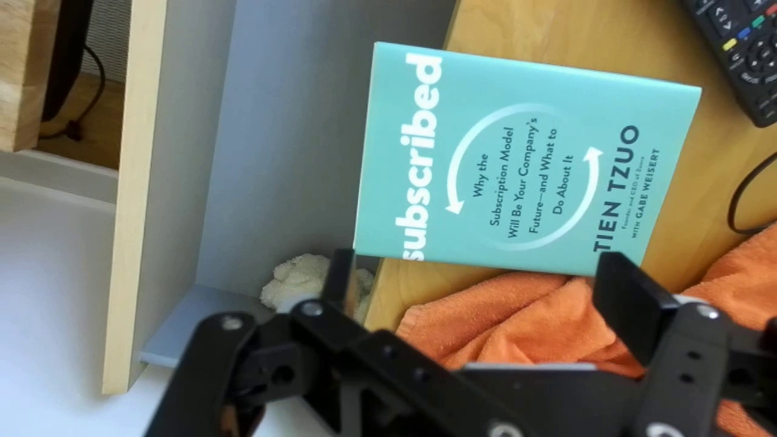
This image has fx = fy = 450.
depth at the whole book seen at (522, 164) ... 330 millimeters
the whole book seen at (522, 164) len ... 233 millimeters
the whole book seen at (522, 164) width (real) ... 156 millimeters
